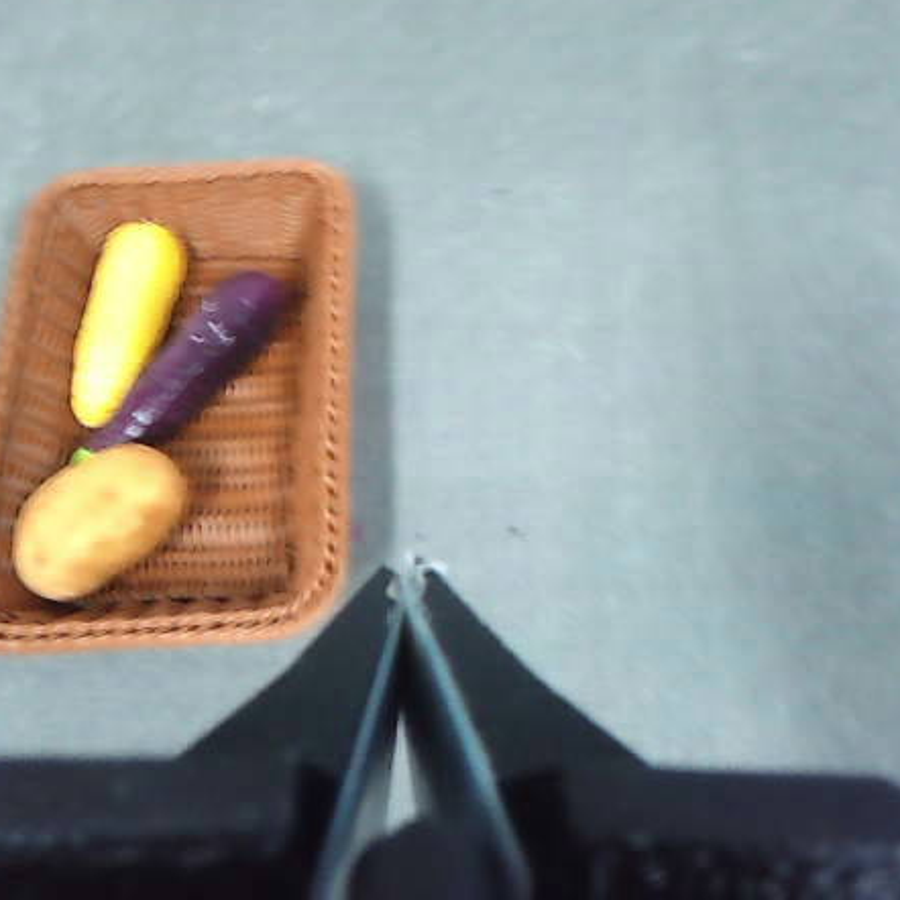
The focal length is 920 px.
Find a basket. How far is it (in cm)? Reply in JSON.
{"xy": [247, 569], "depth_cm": 49.6}
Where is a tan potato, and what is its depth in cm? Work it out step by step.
Position in the image: (117, 503)
Opposite edges: (63, 471), (128, 564)
Size in pixels = sqrt((128 - 63)^2 + (564 - 471)^2) = 113 px
Real size ≈ 5.6 cm
Depth = focal length * real size / size in pixels = 920 * 5.6 / 113 = 45.6 cm
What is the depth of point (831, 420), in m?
0.530
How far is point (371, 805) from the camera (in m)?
0.096
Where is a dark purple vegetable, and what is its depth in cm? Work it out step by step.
Position in the image: (225, 334)
Opposite edges: (163, 348), (214, 392)
Size in pixels = sqrt((214 - 163)^2 + (392 - 348)^2) = 67 px
Real size ≈ 3.6 cm
Depth = focal length * real size / size in pixels = 920 * 3.6 / 67 = 49.4 cm
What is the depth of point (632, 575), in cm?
49.3
